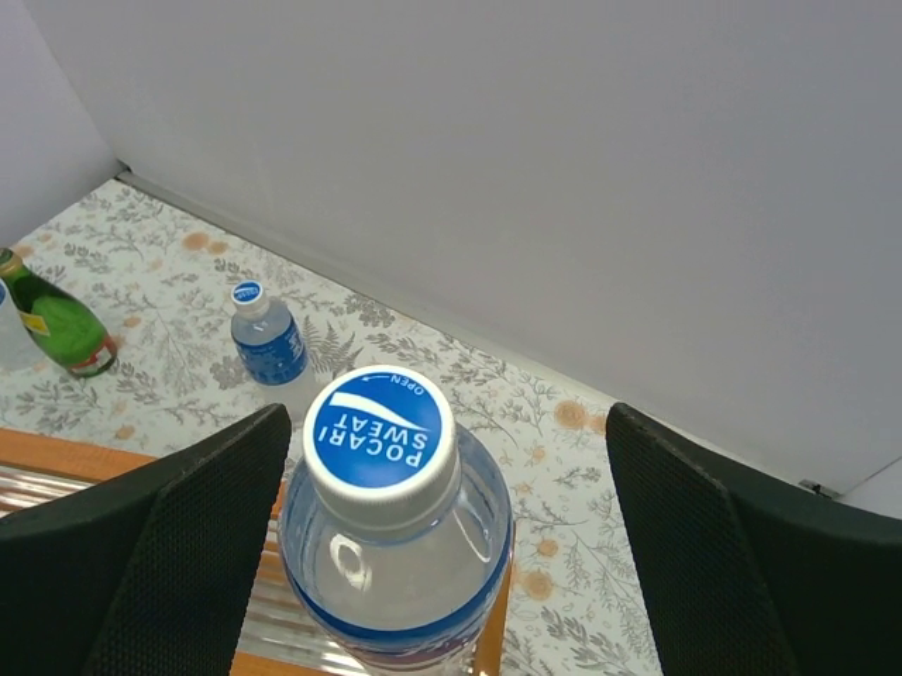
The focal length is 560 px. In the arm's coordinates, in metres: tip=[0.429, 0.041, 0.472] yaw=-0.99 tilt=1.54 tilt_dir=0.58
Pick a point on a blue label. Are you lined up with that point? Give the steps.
Blue label: pixel (377, 428)
Spot straight below the gripper: (446, 668)
Gap right in the image ≈ -0.013 m
Gap up in the image ≈ -0.025 m (measured in the arm's xy plane; from this camera angle, the point appears above the landing spot)
Image right, in the arm's axes = (cos(yaw), sin(yaw)) = (cos(-0.99), sin(-0.99)) = (0.549, -0.836)
Image up, in the arm's axes = (-sin(yaw), cos(yaw)) = (0.836, 0.549)
Move = gap right × image right + gap up × image up = -0.013 × (0.549, -0.836) + (-0.025) × (0.836, 0.549) = (-0.028, -0.003) m
Target = tip + move = (0.429, 0.041) + (-0.028, -0.003) = (0.401, 0.038) m
Length of the move = √((-0.028)² + (-0.003)²) = 0.028 m
Lined up (within 0.02 m)? 0.028 ≥ 0.02, so no
